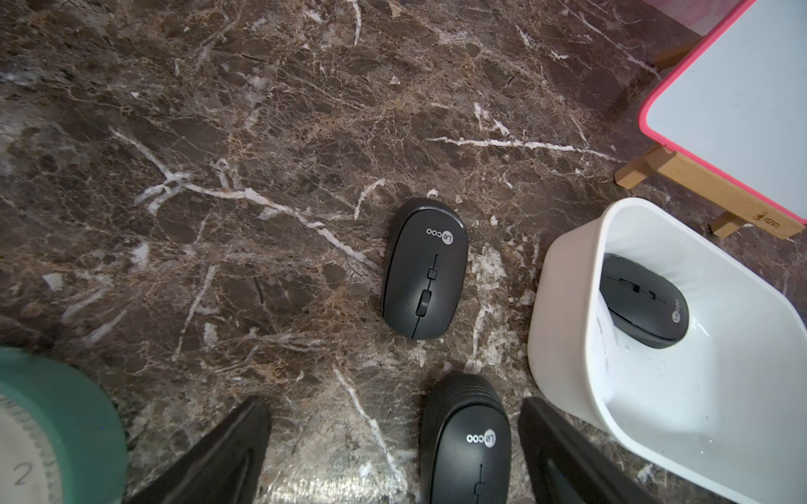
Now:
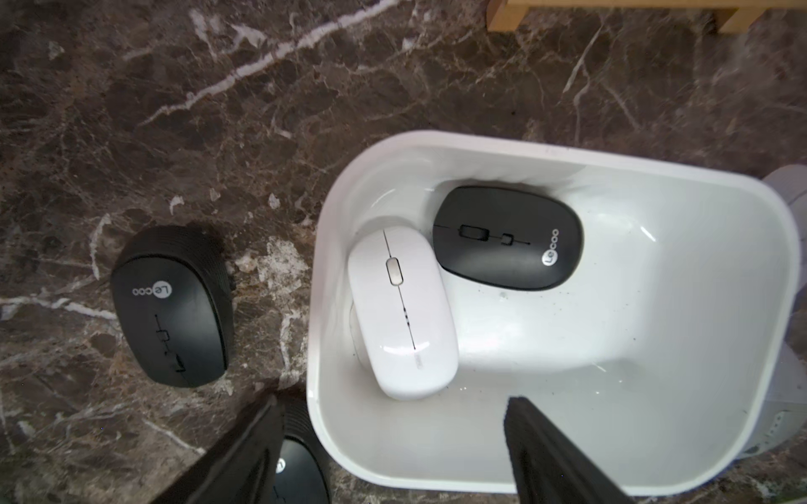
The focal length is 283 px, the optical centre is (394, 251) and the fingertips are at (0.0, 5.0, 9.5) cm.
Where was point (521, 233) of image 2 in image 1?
[659, 294]
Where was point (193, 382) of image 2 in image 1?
[416, 333]
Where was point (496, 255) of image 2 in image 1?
[642, 305]
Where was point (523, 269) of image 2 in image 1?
[659, 319]
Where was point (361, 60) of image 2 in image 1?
[554, 167]
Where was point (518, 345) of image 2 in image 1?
[637, 394]
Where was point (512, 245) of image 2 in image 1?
[654, 300]
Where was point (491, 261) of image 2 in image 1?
[638, 308]
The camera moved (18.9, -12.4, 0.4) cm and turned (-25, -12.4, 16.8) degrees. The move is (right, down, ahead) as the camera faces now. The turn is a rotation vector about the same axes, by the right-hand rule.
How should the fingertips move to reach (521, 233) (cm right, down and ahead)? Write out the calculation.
Same point in image 1: (659, 294)
Lens distortion: small
Corrected for the turn = (659, 294) rotated by (25, 12.4, -16.8) degrees = (830, 35)
Parallax in x = 830 - 521 = 309 px
Pixels from centre = 830 - 394 = 436 px
Depth = (focal length × move right - pixels from centre × move ahead) / parallax = (283 × 18.9 - 436 × 0.4) / 309 = (5348.7 - 174.4) / 309 = 5174.3 / 309 = 16.7 cm
Right of the camera = (x - centre x) × depth / focal length = (521 - 394) × 16.7 / 283 = 7.5 cm
Down from the camera = (y - centre y) × depth / focal length = (233 - 251) × 16.7 / 283 = -1.1 cm
From the fingertips = (right, down, depth) - fingertips = (7.5, -1.1, 16.7) - (0.0, 5.0, 9.5) = (7.5, -6.1, 7.2) cm
Would closing now pinch that exact spot? no
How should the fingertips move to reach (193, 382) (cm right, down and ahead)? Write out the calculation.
Same point in image 1: (416, 333)
Lens distortion: small
Corrected for the turn = (416, 333) rotated by (25, 12.4, -16.8) degrees = (484, 190)
Parallax in x = 484 - 193 = 291 px
Pixels from centre = 484 - 394 = 90 px
Depth = (focal length × move right - pixels from centre × move ahead) / parallax = (283 × 18.9 - 90 × 0.4) / 291 = (5348.7 - 36) / 291 = 5312.7 / 291 = 18.3 cm
Right of the camera ≈ -13.0 cm
Down from the camera ≈ 7.9 cm
From the fingertips = (right, down, depth) - fingertips = (-13.0, 7.9, 18.3) - (0.0, 5.0, 9.5) = (-13.0, 2.9, 8.8) cm
Would closing now pinch that exact spot? no
